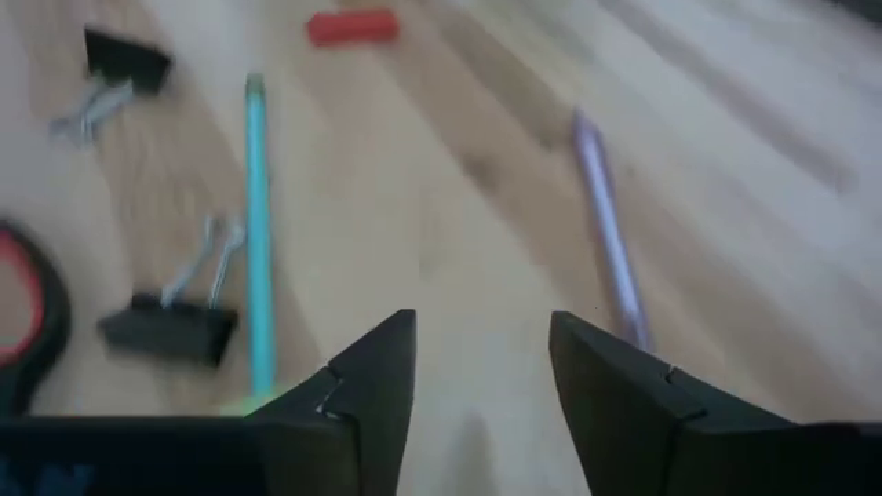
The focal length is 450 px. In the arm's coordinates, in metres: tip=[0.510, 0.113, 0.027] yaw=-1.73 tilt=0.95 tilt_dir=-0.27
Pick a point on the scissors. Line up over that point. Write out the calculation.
Scissors: pixel (29, 353)
Spot straight below the gripper: (455, 382)
Offset right in the image ≈ -0.125 m
Offset up in the image ≈ 0.000 m
Image right, in the arm's axes = (cos(yaw), sin(yaw)) = (cos(-1.73), sin(-1.73)) = (-0.159, -0.987)
Image up, in the arm's axes = (-sin(yaw), cos(yaw)) = (0.987, -0.159)
Move = offset right × image right + offset up × image up = -0.125 × (-0.159, -0.987) + 0.000 × (0.987, -0.159) = (0.020, 0.123) m
New position = tip + move = (0.510, 0.113) + (0.020, 0.123) = (0.530, 0.236) m
Distance to move = √(0.020² + 0.123²) = 0.125 m
Lined up before the move (within 0.02 m)? 0.125 ≥ 0.02, so no
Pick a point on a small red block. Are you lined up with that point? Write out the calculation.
Small red block: pixel (345, 26)
Spot straight below the gripper: (455, 382)
Offset right in the image ≈ -0.058 m
Offset up in the image ≈ 0.190 m
Image right, in the arm's axes = (cos(yaw), sin(yaw)) = (cos(-1.73), sin(-1.73)) = (-0.159, -0.987)
Image up, in the arm's axes = (-sin(yaw), cos(yaw)) = (0.987, -0.159)
Move = offset right × image right + offset up × image up = -0.058 × (-0.159, -0.987) + 0.190 × (0.987, -0.159) = (0.197, 0.027) m
New position = tip + move = (0.510, 0.113) + (0.197, 0.027) = (0.707, 0.140) m
Distance to move = √(0.197² + 0.027²) = 0.199 m
Lined up (within 0.02 m)? 0.199 ≥ 0.02, so no
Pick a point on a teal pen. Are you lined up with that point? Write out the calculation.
Teal pen: pixel (255, 94)
Spot straight below the gripper: (455, 382)
Offset right in the image ≈ -0.092 m
Offset up in the image ≈ 0.130 m
Image right, in the arm's axes = (cos(yaw), sin(yaw)) = (cos(-1.73), sin(-1.73)) = (-0.159, -0.987)
Image up, in the arm's axes = (-sin(yaw), cos(yaw)) = (0.987, -0.159)
Move = offset right × image right + offset up × image up = -0.092 × (-0.159, -0.987) + 0.130 × (0.987, -0.159) = (0.143, 0.070) m
New position = tip + move = (0.510, 0.113) + (0.143, 0.070) = (0.653, 0.183) m
Distance to move = √(0.143² + 0.070²) = 0.159 m
Lined up (within 0.02 m)? 0.159 ≥ 0.02, so no
